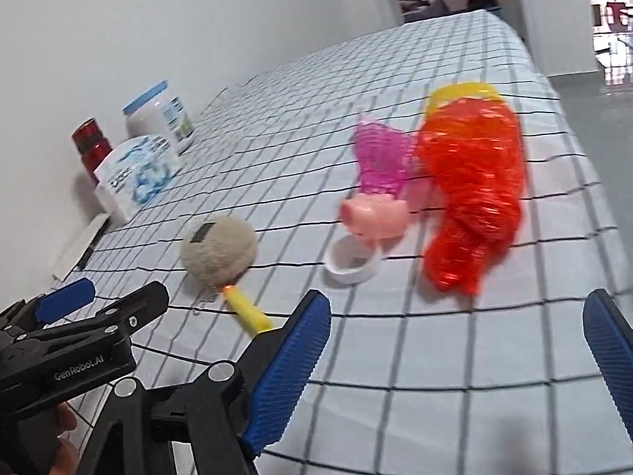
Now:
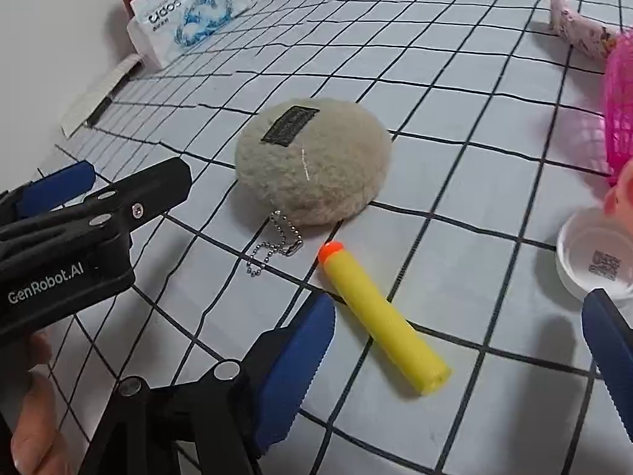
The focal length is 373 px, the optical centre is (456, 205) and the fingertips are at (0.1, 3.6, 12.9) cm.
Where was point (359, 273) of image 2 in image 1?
[241, 297]
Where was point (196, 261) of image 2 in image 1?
[167, 319]
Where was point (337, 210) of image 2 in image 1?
[229, 270]
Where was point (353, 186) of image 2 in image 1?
[234, 255]
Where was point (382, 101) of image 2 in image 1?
[259, 215]
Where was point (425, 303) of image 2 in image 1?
[270, 303]
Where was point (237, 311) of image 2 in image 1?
[189, 334]
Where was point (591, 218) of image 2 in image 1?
[348, 241]
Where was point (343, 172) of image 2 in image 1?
[227, 248]
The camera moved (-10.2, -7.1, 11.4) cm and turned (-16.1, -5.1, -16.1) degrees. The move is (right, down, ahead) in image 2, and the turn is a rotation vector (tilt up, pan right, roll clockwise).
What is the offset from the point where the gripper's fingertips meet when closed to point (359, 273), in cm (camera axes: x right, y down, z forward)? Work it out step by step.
Same point in image 1: (241, 297)
Lens distortion: large, but it has little effect on this depth
Corrected for the turn = (241, 297) rotated by (16.1, 5.1, 16.1) degrees = (283, 135)
Parallax in y = 135 - 273 = -138 px
Pixels from centre = 135 - 205 = -70 px
Depth = (focal length * move down - pixels from centre * move ahead) / parallax = (373 * (-7.1) - (-70) * 11.4) / (-138) = (-2648.3 - (-798)) / (-138) = -1850.3 / (-138) = 13.4 cm
Right of the camera = (x - centre x) * depth / focal length = (359 - 456) * 13.4 / 373 = -3.5 cm
Down from the camera = (y - centre y) * depth / focal length = (273 - 205) * 13.4 / 373 = 2.4 cm
From the fingertips = (right, down, depth) - fingertips = (-3.5, 2.4, 13.4) - (0.1, 3.6, 12.9) = (-3.6, -1.2, 0.5) cm
Between the fingers? maybe
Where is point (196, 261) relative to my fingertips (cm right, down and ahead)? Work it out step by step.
Same point in image 1: (167, 319)
Lens distortion: large, but it has little effect on this depth
Corrected for the turn = (167, 319) rotated by (16.1, 5.1, 16.1) degrees = (216, 136)
Parallax in y = 136 - 261 = -125 px
Pixels from centre = 136 - 205 = -69 px
Depth = (focal length * move down - pixels from centre * move ahead) / parallax = (373 * (-7.1) - (-69) * 11.4) / (-125) = (-2648.3 - (-786.6)) / (-125) = -1861.7 / (-125) = 14.9 cm
Right of the camera: about -12.8 cm
Down from the camera: about 2.7 cm
From the fingertips = (right, down, depth) - fingertips = (-12.8, 2.7, 14.9) - (0.1, 3.6, 12.9) = (-12.9, -0.9, 2.0) cm
Between the fingers? no
